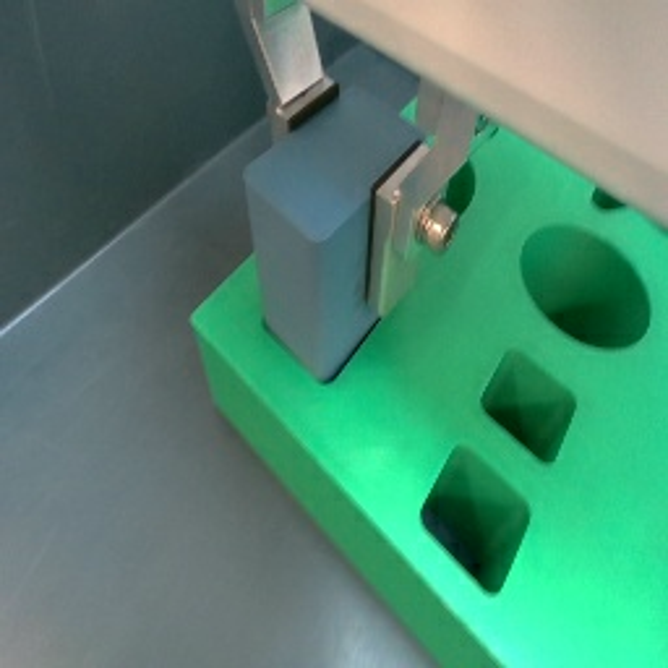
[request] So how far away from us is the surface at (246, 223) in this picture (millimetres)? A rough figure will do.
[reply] Close to 247 mm.
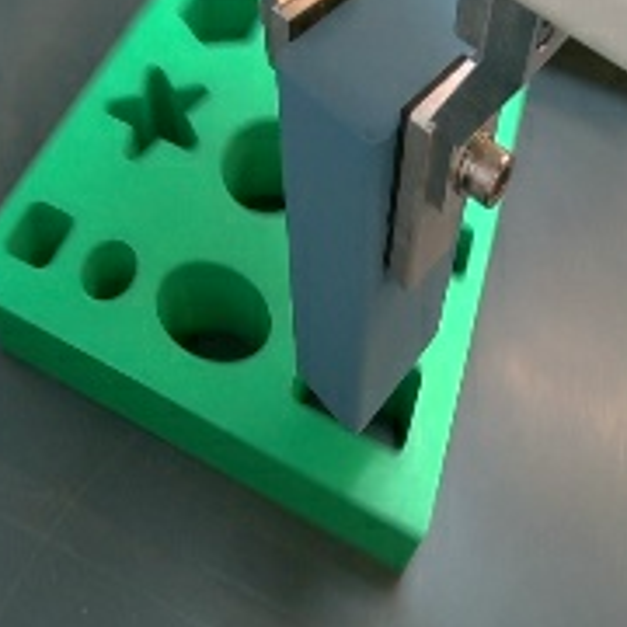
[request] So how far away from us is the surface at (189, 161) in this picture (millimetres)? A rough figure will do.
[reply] Close to 286 mm.
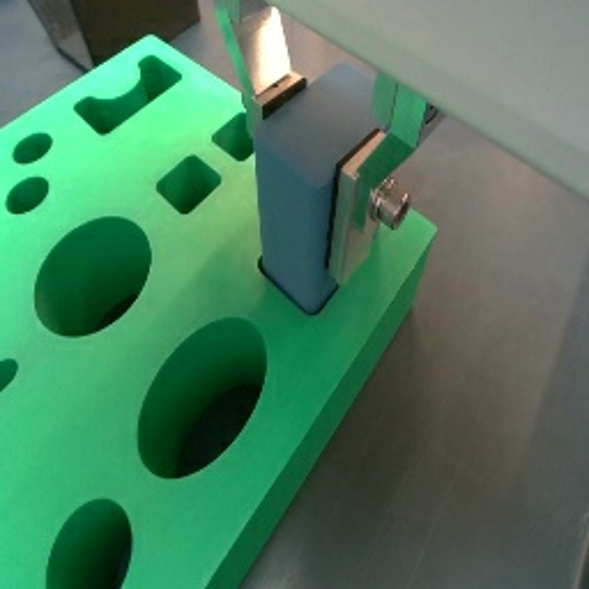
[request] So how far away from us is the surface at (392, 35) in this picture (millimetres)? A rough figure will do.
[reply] Close to 68 mm.
